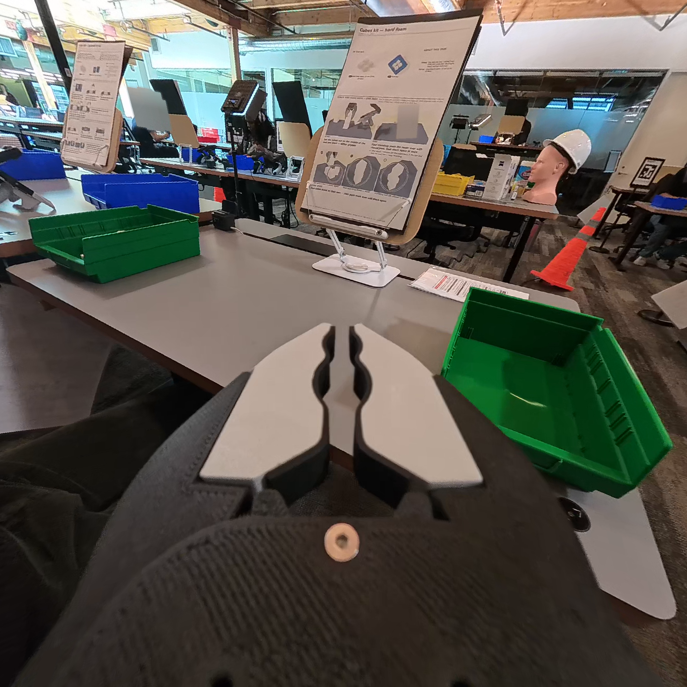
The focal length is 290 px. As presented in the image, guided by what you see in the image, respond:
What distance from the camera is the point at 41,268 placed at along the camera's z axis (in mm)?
677

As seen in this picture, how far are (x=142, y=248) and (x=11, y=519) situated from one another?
580mm

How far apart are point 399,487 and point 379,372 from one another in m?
0.038

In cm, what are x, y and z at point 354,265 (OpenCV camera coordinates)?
(3.3, -22.7, 83.9)

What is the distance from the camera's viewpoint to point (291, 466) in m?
0.067

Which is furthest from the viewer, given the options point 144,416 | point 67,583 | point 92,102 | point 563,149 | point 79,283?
point 563,149

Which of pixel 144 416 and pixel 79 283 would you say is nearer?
pixel 144 416

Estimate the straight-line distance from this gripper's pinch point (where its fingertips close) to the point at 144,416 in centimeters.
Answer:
51.6

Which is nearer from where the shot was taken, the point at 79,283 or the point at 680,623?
the point at 79,283

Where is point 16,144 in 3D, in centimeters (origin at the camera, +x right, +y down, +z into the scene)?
(-144.1, -87.7, 126.9)

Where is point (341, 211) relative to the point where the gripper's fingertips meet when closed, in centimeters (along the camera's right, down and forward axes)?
(-0.4, -31.2, 55.2)

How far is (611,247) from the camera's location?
4.247 metres

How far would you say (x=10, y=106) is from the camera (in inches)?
166.52

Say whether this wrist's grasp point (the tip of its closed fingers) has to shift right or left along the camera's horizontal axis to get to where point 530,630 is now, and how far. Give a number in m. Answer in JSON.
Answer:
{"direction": "right", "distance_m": 0.027}

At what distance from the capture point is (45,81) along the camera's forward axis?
4.432 m

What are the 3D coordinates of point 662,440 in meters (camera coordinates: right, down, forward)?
(0.301, 0.092, 0.271)

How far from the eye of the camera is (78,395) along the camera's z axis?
94.3 cm

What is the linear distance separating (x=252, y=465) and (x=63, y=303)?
0.745 metres

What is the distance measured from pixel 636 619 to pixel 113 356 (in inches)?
70.45

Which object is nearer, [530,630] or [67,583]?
[530,630]

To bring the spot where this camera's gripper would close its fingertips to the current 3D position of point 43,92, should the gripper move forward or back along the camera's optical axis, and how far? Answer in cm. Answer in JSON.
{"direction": "forward", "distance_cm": 429.9}

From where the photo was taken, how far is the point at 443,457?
7.0cm

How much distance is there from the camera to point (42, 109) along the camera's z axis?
442.6 cm

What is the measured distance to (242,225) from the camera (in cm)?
112.3

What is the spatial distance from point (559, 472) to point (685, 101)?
7.959 m

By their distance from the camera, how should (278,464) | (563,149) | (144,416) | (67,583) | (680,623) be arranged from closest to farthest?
(278,464) < (67,583) < (144,416) < (680,623) < (563,149)

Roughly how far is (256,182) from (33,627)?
2739mm
